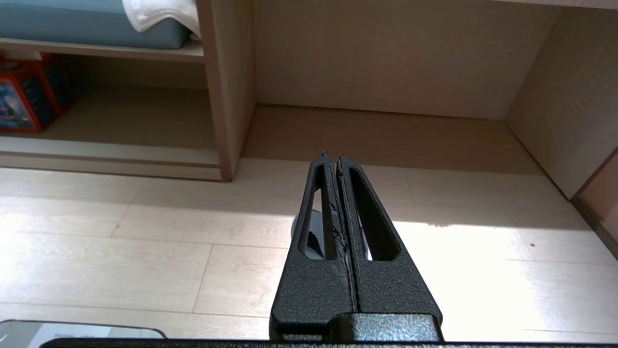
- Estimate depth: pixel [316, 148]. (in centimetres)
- 120.4 cm
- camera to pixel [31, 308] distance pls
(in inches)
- 27.7 in
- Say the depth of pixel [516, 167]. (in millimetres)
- 1203 mm
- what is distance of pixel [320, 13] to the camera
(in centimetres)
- 118.5 cm
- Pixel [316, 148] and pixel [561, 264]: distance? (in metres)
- 0.850 m
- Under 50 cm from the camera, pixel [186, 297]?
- no
